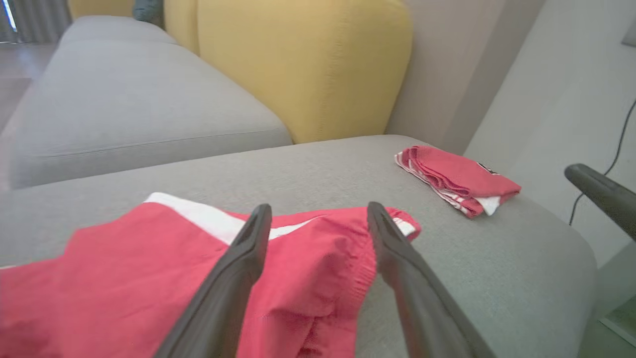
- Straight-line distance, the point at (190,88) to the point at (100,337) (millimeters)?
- Approximately 689 millimeters
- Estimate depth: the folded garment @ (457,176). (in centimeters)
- Approximately 41.6 centimeters
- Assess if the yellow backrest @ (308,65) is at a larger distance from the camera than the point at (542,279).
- Yep
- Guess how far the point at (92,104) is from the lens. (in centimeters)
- Approximately 49.1 centimeters
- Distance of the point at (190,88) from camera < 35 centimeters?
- Nope
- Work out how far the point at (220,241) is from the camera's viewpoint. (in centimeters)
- Approximately 22.0 centimeters
